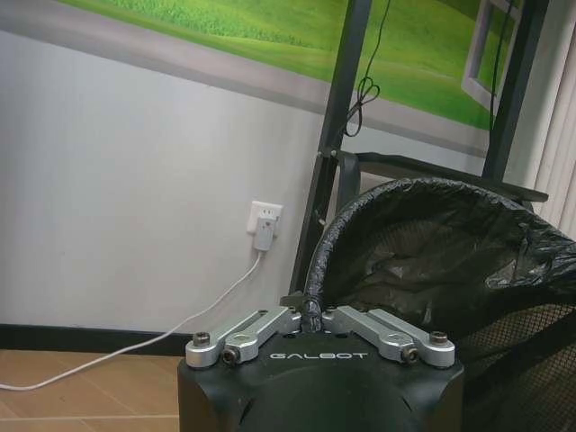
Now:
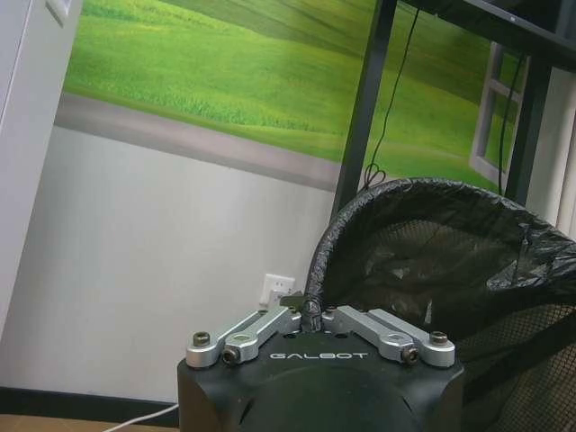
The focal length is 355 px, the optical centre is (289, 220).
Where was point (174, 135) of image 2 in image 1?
[144, 46]
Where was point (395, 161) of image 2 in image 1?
[387, 81]
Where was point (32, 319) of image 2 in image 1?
[3, 252]
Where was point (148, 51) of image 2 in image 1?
out of view
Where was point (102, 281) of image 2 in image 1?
[76, 211]
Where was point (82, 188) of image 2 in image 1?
[42, 107]
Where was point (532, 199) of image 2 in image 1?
[522, 123]
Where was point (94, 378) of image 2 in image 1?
[78, 311]
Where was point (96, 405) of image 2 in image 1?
[83, 337]
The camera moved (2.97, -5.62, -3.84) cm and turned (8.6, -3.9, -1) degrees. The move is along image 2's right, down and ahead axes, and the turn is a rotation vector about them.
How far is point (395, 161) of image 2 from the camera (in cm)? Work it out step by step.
In image 1: (387, 81)
Lens distortion: small
With the camera's turn undone = (387, 81) rotated by (-8.6, 3.9, 1) degrees = (410, 139)
Parallax in y = 139 - 161 = -22 px
Pixels from centre = 139 - 220 = -81 px
Depth = (focal length * move down - pixels from centre * move ahead) / parallax = (355 * (-5.62) - (-81) * (-3.84)) / (-22) = (-1995.1 - 311.04) / (-22) = -2306.14 / (-22) = 104.8 cm
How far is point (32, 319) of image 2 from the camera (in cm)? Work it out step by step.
In image 1: (3, 252)
Lens distortion: small
With the camera's turn undone = (3, 252) rotated by (-8.6, 3.9, 1) degrees = (34, 299)
Parallax in y = 299 - 319 = -20 px
Pixels from centre = 299 - 220 = 79 px
Depth = (focal length * move down - pixels from centre * move ahead) / parallax = (355 * (-5.62) - 79 * (-3.84)) / (-20) = (-1995.1 - (-303.36)) / (-20) = -1691.74 / (-20) = 84.6 cm
